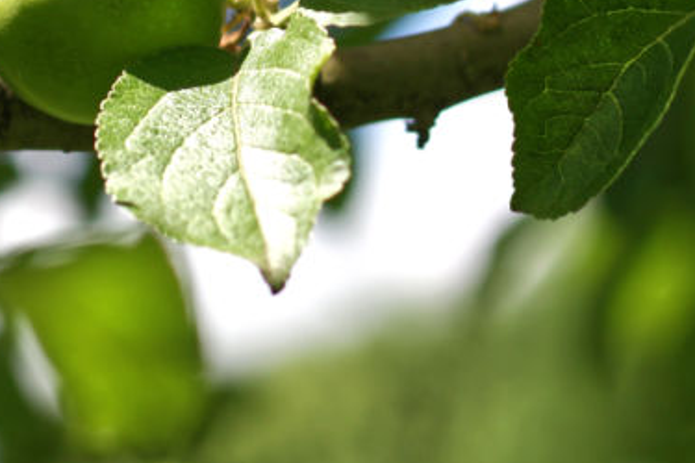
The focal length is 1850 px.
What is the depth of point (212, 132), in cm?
32.6
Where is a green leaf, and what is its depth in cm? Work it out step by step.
Position in the image: (228, 145)
Opposite edges: (97, 145), (349, 147)
Size in the image = √((349 - 97)² + (147 - 145)²) = 252 px
Actual size ≈ 4.4 cm
Distance = focal length × actual size / size in the image = 1850 × 4.4 / 252 = 32.3 cm
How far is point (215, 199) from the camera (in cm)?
31.4
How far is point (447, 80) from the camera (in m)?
0.384
